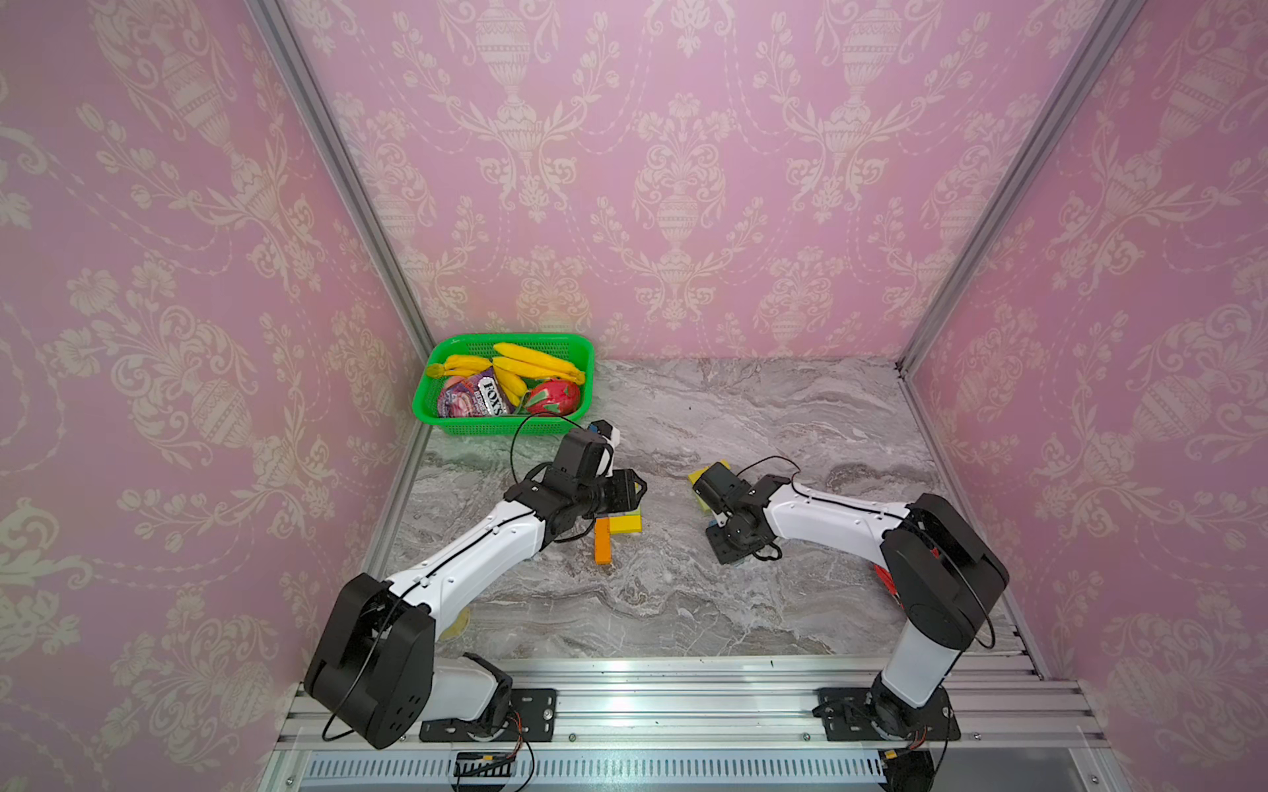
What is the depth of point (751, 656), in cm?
81.2
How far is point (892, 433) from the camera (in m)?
1.098
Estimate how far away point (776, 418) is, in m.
1.129
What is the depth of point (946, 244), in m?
1.001
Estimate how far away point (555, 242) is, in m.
0.998
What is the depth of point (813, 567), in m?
0.906
